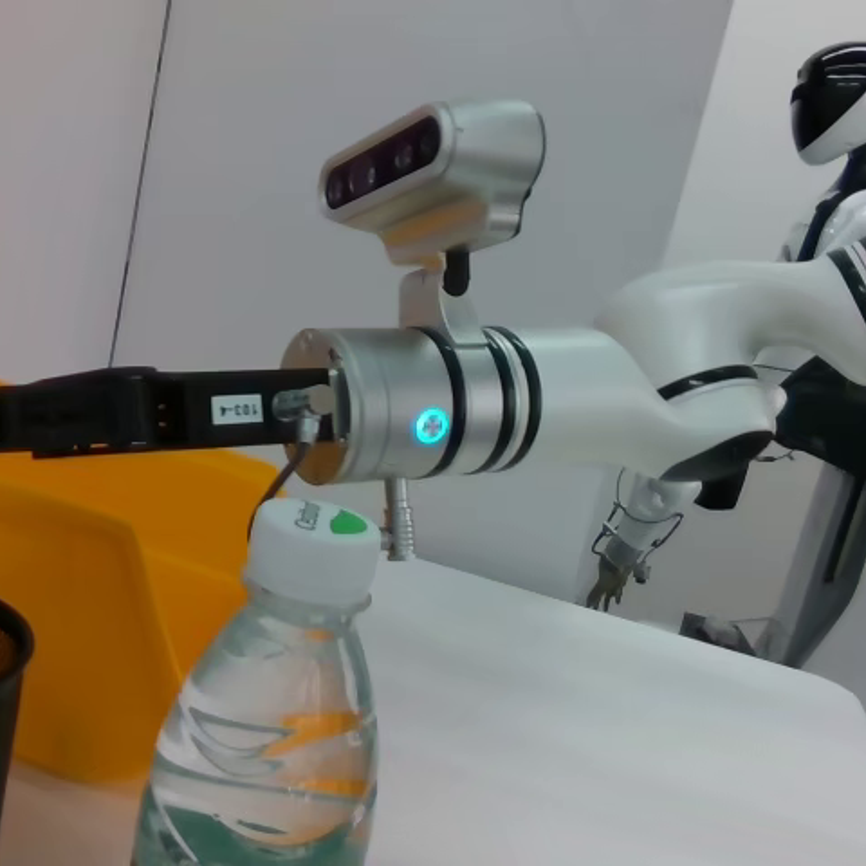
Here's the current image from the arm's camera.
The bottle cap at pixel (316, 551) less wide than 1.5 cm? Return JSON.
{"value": false}
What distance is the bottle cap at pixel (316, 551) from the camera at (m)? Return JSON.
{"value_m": 0.254}
